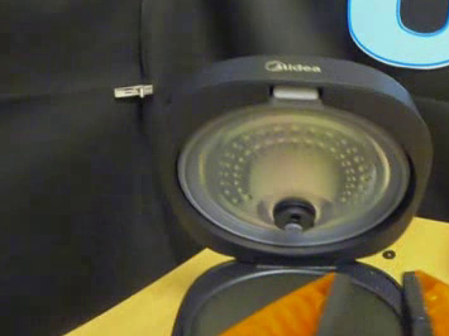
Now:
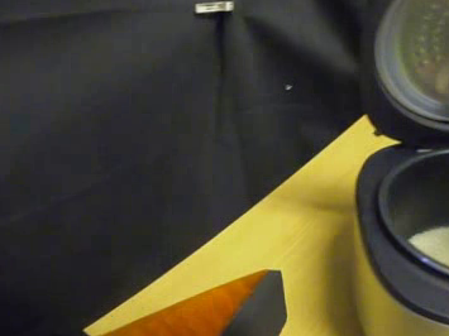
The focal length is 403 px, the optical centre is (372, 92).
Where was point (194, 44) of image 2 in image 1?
[115, 129]
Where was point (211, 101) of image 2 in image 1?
[135, 177]
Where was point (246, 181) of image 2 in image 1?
[173, 251]
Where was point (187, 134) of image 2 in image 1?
[113, 208]
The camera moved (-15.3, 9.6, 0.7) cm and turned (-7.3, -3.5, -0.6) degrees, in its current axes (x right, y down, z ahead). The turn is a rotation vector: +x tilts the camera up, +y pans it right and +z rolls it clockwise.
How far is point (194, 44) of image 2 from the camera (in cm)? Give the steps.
Match in image 1: (115, 129)
Lens distortion: too large to triangulate
Estimated depth ≈ 82.8 cm
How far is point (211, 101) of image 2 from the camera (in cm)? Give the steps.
Match in image 1: (135, 177)
Lens distortion: too large to triangulate
Estimated depth ≈ 91.2 cm
